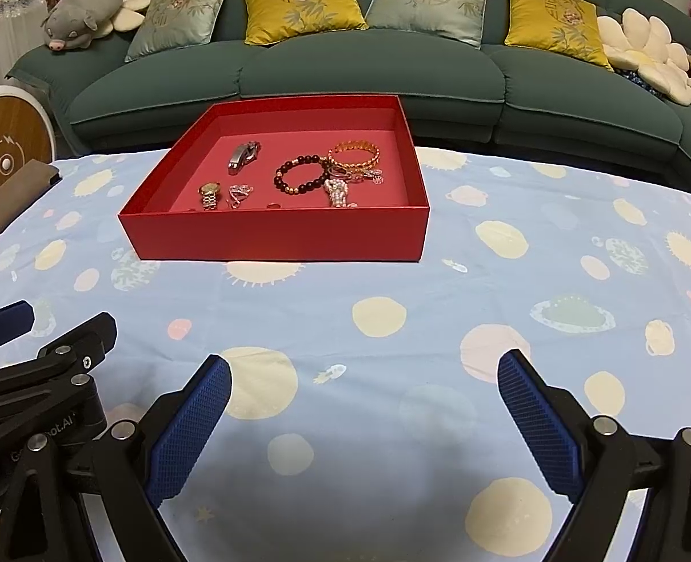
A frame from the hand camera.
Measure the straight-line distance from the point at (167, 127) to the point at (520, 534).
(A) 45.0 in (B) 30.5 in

(A) 45.0 in

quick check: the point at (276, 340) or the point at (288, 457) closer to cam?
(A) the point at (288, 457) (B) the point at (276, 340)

(A) the point at (288, 457)

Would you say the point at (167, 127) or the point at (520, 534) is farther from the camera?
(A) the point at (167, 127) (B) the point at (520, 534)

(A) the point at (167, 127)

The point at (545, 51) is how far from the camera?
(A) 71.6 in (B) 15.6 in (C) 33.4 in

(C) 33.4 in

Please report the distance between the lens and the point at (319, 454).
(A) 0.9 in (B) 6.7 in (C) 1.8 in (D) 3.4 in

(B) 6.7 in

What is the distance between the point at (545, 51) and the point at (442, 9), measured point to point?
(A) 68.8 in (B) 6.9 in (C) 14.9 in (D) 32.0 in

(C) 14.9 in

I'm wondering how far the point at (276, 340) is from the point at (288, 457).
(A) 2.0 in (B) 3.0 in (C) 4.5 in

(B) 3.0 in

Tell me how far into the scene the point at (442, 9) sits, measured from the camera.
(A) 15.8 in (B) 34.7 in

(B) 34.7 in

